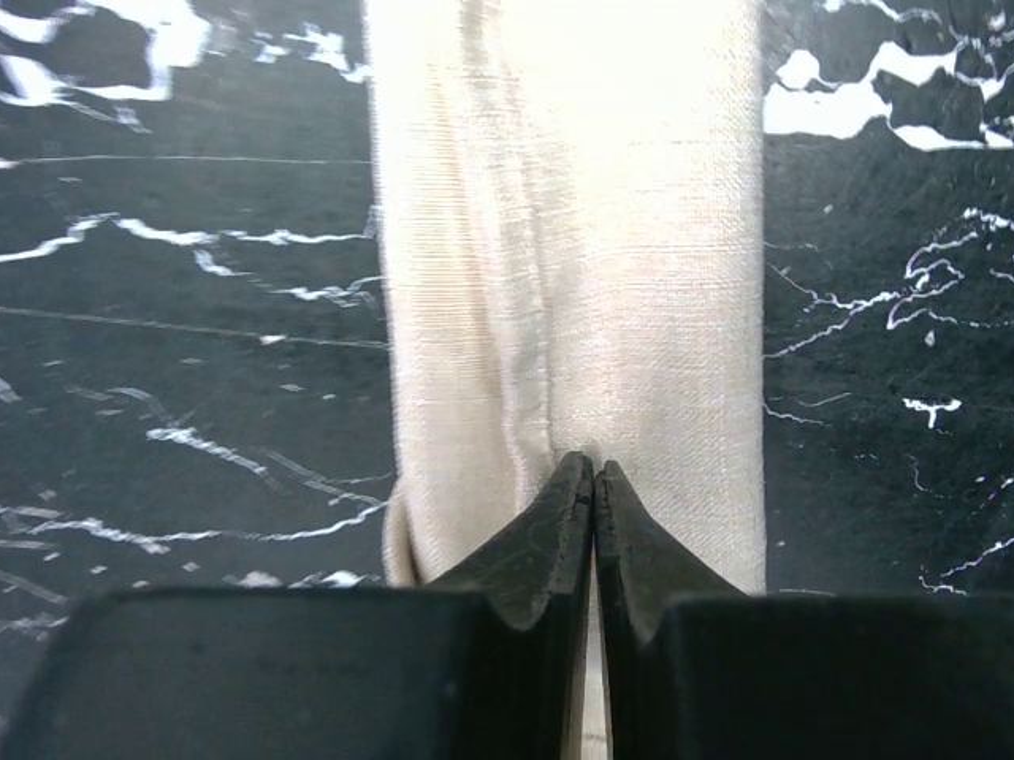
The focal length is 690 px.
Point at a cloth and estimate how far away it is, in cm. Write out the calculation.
Position in the image: (566, 111)
Opposite edges: (389, 297), (761, 294)
Span in the image = √((761 - 389)² + (297 - 294)²) = 372 px
Physical span ≈ 8.2 cm
Depth = focal length × physical span / span in the image = 690 × 8.2 / 372 = 15.2 cm
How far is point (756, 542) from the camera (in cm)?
17.3
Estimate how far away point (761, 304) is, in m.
0.166
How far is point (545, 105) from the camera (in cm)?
13.8
